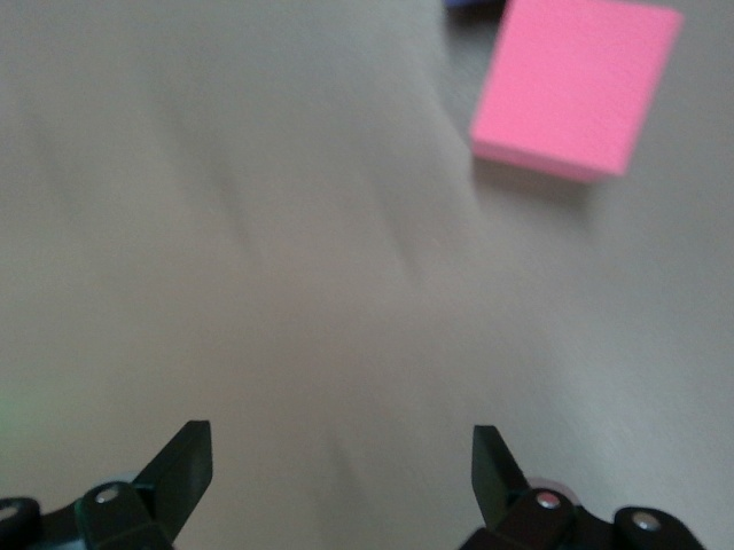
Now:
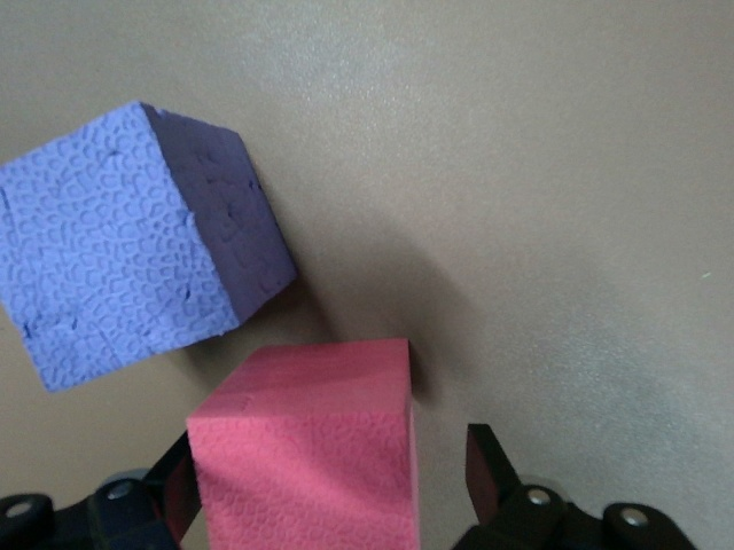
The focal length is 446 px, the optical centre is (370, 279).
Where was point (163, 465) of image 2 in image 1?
on the gripper
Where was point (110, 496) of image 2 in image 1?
on the gripper
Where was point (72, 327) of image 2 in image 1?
out of view
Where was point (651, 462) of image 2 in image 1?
out of view
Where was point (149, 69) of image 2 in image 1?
out of view
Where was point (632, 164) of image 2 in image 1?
out of view
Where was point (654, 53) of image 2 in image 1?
out of view
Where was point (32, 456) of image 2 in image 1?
[287, 81]
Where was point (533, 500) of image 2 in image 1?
on the gripper
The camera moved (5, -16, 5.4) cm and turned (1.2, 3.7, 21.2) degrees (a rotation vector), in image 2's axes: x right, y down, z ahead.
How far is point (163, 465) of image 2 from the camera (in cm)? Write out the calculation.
Same point in image 1: it moves with the camera, so can't triangulate
Depth ~ 12.0 cm
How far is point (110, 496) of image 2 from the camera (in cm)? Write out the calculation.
Same point in image 1: it moves with the camera, so can't triangulate
Depth ~ 10.3 cm
